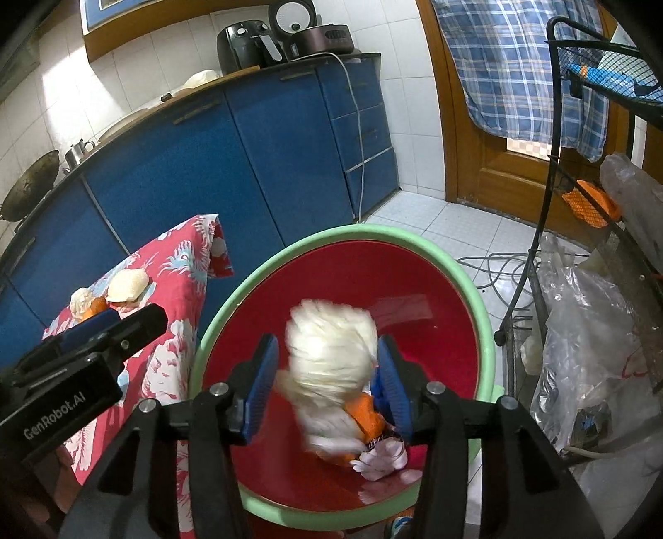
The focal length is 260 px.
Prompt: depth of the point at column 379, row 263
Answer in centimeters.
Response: about 24.2 cm

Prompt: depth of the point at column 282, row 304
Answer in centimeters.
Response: about 28.4 cm

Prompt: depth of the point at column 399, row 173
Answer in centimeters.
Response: about 129.5 cm

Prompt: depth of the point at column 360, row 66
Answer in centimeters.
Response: about 84.4 cm

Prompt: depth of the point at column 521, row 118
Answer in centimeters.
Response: about 62.5 cm

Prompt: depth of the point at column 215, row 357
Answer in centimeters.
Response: about 22.0 cm

